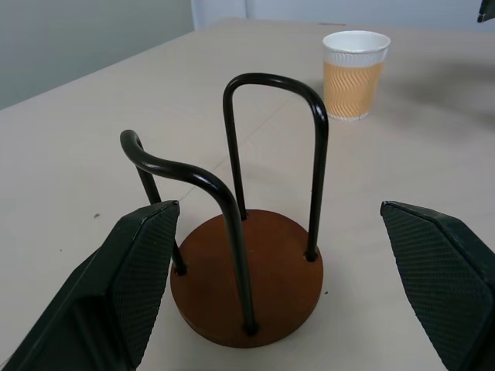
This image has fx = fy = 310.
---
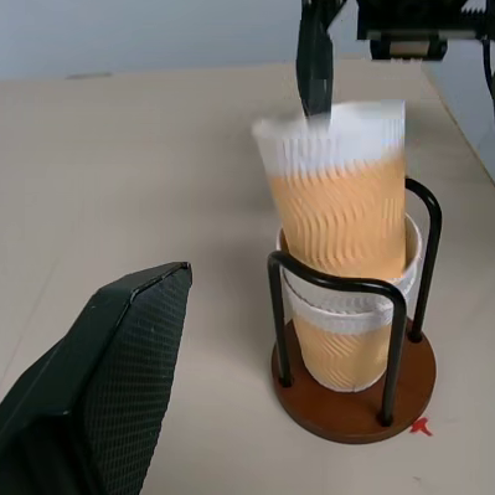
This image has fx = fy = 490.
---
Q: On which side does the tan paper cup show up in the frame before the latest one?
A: right
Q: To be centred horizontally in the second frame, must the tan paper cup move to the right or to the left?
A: left
